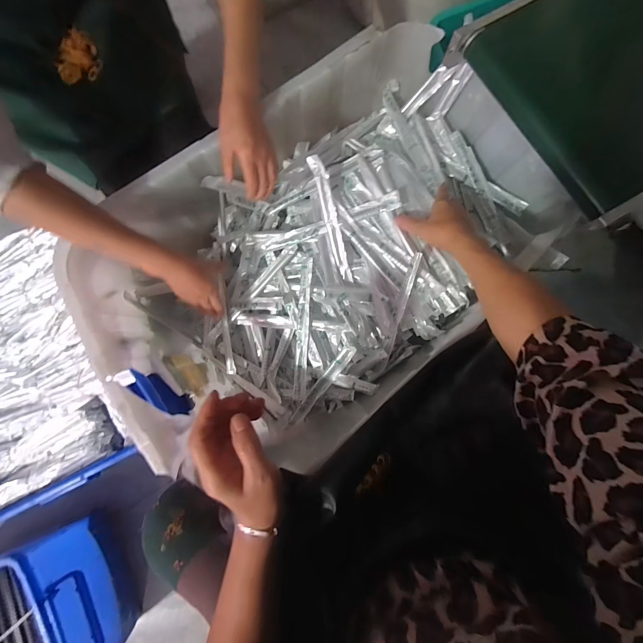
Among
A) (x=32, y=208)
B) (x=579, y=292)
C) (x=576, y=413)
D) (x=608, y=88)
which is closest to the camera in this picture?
(x=576, y=413)

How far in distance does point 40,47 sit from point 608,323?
1.38 m

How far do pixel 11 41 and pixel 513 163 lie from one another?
2.658ft

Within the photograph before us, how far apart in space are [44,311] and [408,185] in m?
0.74

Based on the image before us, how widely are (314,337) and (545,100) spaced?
29.20 inches

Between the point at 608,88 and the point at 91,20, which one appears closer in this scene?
the point at 91,20

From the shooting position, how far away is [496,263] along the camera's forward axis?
390 millimetres

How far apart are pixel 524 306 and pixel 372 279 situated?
26.3 centimetres

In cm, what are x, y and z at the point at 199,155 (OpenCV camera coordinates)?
(-18.4, -25.0, 45.8)

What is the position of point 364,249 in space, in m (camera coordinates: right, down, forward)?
(0.078, -0.133, 0.559)

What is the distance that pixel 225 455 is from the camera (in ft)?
0.93

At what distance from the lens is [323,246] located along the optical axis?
0.59 m

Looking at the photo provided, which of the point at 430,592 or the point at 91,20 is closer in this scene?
the point at 430,592

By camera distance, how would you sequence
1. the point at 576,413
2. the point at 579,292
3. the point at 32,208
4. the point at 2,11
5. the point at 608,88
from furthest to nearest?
the point at 579,292 > the point at 608,88 > the point at 2,11 > the point at 32,208 > the point at 576,413

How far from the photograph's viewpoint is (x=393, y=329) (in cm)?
56.7

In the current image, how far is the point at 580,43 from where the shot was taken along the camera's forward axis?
2.032ft

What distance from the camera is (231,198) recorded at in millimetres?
535

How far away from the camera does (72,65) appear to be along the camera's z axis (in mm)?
464

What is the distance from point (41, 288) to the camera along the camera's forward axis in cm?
60.3

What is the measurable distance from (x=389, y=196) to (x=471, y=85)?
0.24 m

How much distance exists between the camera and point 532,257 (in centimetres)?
44.9

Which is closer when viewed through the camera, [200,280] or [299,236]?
[200,280]

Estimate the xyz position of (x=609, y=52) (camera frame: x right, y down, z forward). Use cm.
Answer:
(59.9, -56.1, 63.2)
